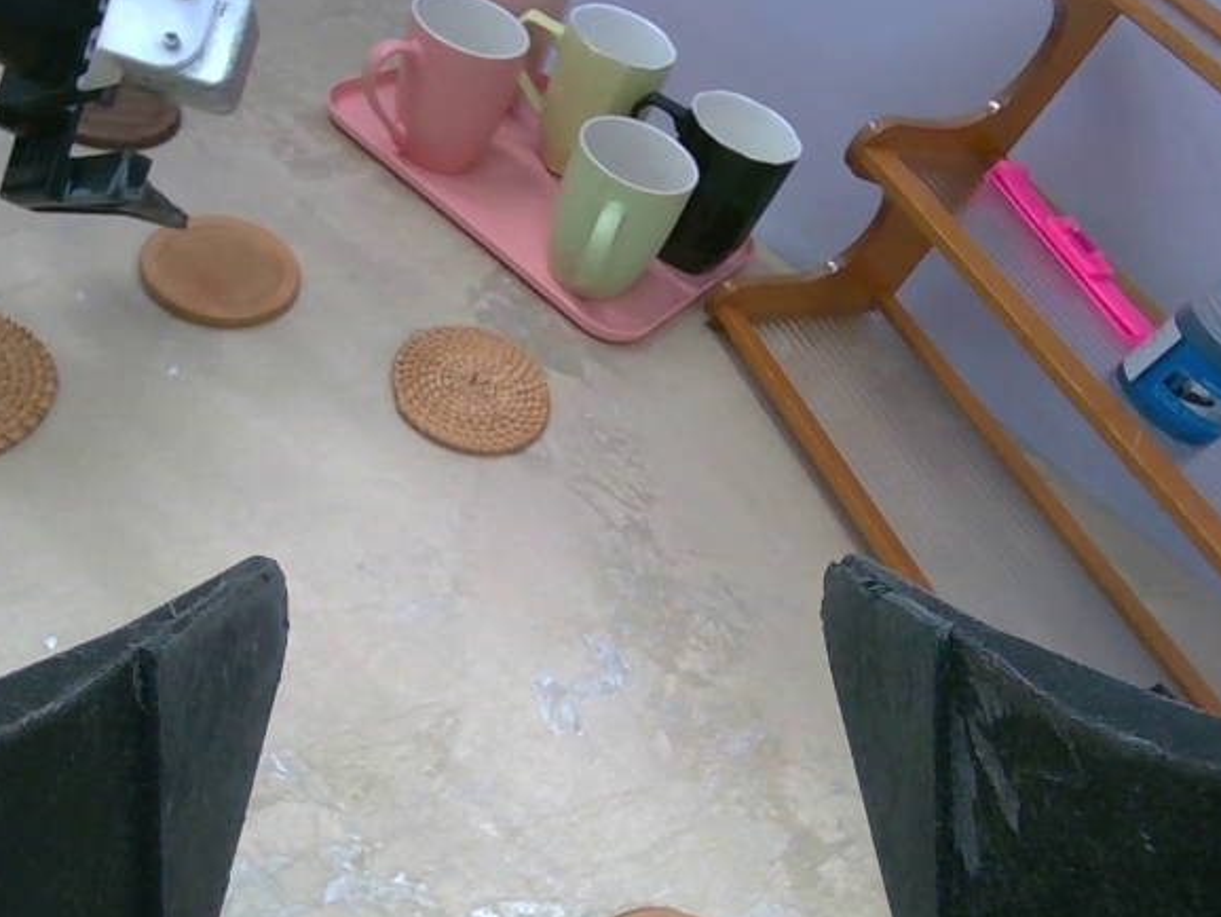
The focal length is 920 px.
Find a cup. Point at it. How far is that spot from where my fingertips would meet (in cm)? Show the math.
Where the fingertips would meet: pixel (554, 574), depth ~ 15.0 cm
Cup: pixel (463, 51), depth ~ 58.8 cm
Forward = object depth - fingertip depth = 58.8 - 15.0 = 43.8 cm
Right of the fingertips ~ -6.3 cm
Down from the fingertips ~ -29.1 cm
Distance = sqrt(forward**2 + right**2 + down**2) = sqrt(43.8**2 + (-6.3)**2 + (-29.1)**2) = 53.0 cm
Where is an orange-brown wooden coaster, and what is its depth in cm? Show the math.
Position in the image: (220, 269)
Opposite edges: (140, 271), (298, 271)
Size in pixels = 298 - 140 = 158 px
Real size ~ 8.9 cm
Depth = focal length * real size / size in pixels = 920 * 8.9 / 158 = 51.8 cm
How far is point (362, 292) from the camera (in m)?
0.576
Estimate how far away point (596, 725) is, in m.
0.448
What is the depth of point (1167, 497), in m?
0.450
